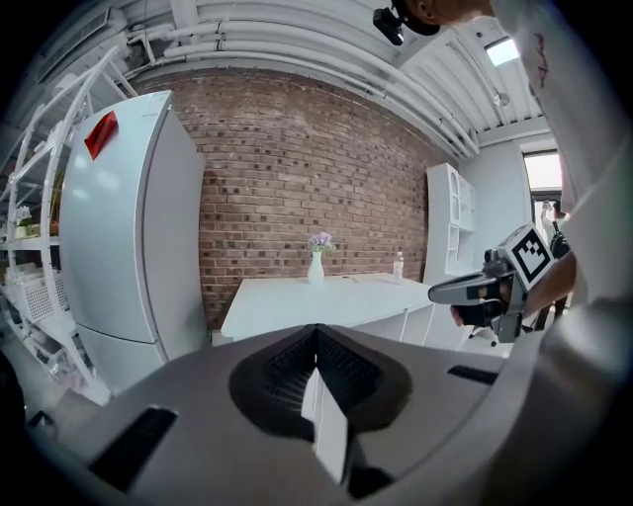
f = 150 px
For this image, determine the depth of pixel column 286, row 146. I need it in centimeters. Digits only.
92.6
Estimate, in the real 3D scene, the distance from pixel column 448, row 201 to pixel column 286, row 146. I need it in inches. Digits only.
63.0
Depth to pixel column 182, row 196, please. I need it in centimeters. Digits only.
52.6
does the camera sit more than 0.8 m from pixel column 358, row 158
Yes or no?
yes
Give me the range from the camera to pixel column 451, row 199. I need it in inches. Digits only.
46.9
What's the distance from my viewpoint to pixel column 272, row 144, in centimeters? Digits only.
89.3
